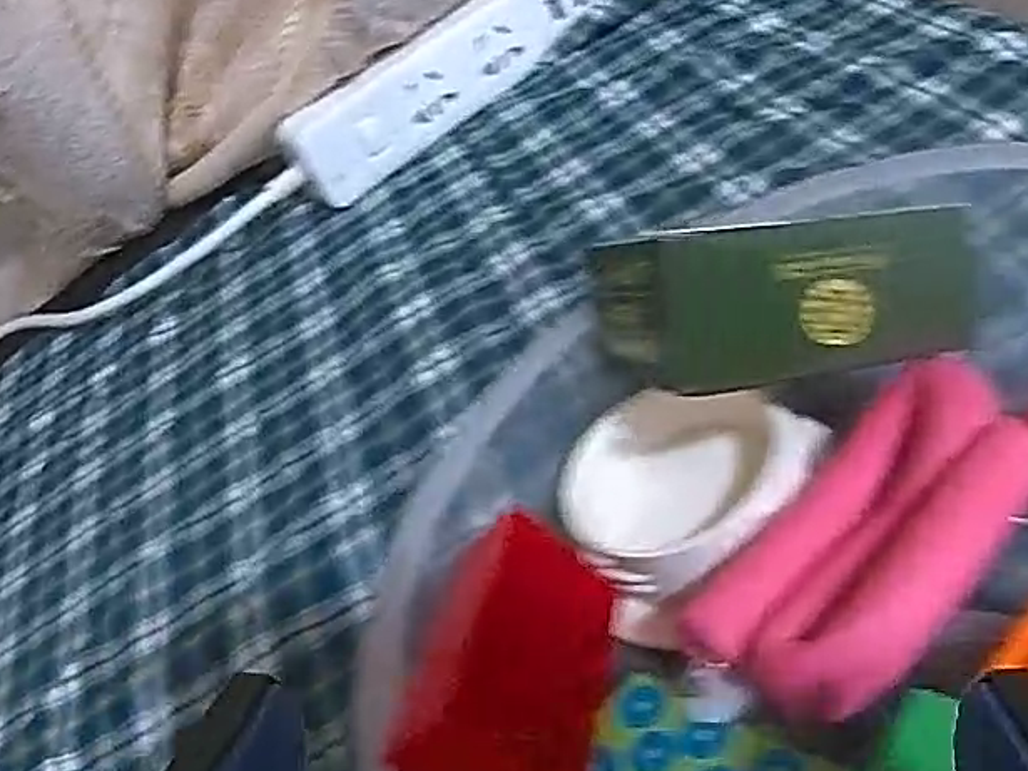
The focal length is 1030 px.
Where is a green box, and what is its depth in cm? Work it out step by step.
Location: (699, 306)
Edge pixels: (778, 225), (793, 376)
Apparent size = sqrt((793 - 778)^2 + (376 - 225)^2) = 152 px
Actual size: about 2.8 cm
Depth = focal length * actual size / apparent size = 1030 * 2.8 / 152 = 19.0 cm
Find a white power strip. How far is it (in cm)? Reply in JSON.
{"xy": [458, 64], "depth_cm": 46.1}
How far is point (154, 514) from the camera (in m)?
0.332
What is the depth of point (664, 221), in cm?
33.8
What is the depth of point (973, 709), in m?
0.106
